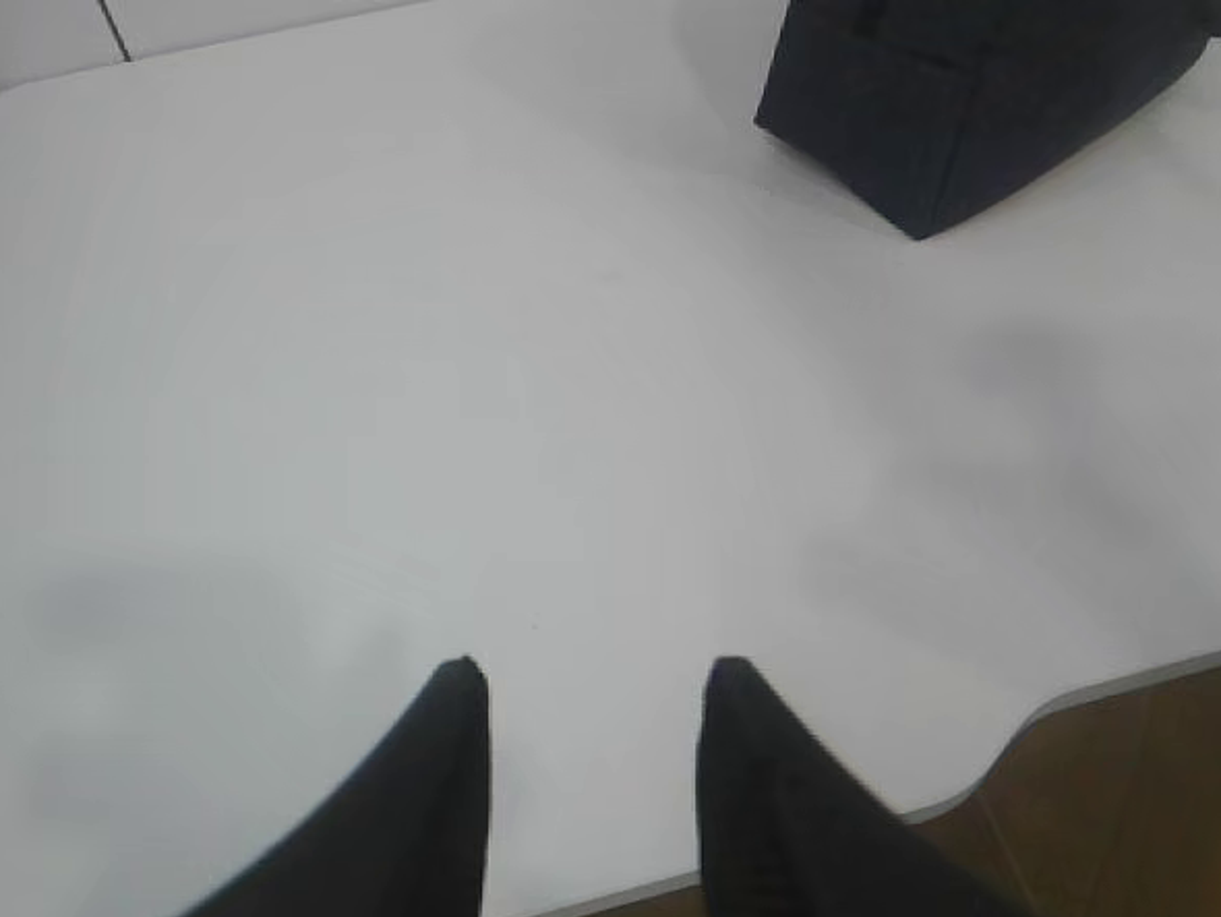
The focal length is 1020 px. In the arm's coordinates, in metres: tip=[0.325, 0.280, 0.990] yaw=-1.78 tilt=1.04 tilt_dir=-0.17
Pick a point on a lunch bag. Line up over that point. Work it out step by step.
Lunch bag: at (967, 106)
Where the gripper would land: below the image
Error right in the image ≈ 0.140 m
Error up in the image ≈ 0.315 m
Image right, in the arm's axes = (cos(yaw), sin(yaw)) = (cos(-1.78), sin(-1.78)) = (-0.208, -0.978)
Image up, in the arm's axes = (-sin(yaw), cos(yaw)) = (0.978, -0.208)
Move = error right × image right + error up × image up = 0.140 × (-0.208, -0.978) + 0.315 × (0.978, -0.208) = (0.279, -0.202) m
New position = tip + move = (0.325, 0.280) + (0.279, -0.202) = (0.604, 0.078) m
Distance to move = √(0.279² + (-0.202)²) = 0.344 m
Lined up before moving (within 0.02 m)? 0.344 ≥ 0.02, so no
